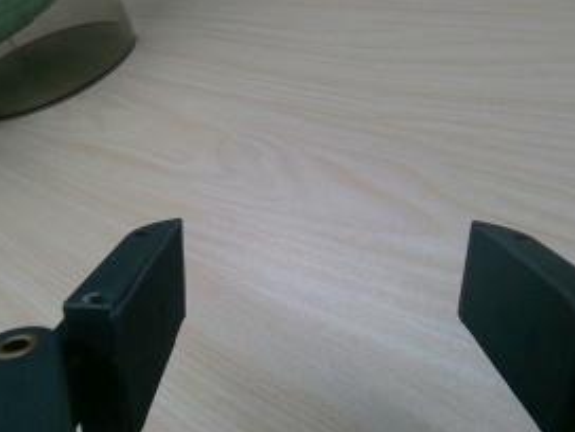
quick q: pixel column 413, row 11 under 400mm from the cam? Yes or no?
yes
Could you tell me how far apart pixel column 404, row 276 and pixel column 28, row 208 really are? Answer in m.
0.19m
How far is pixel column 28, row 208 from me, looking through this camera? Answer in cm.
23cm
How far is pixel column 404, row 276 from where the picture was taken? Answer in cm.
15cm
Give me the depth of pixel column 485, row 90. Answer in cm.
22cm
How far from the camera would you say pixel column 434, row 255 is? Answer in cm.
16cm
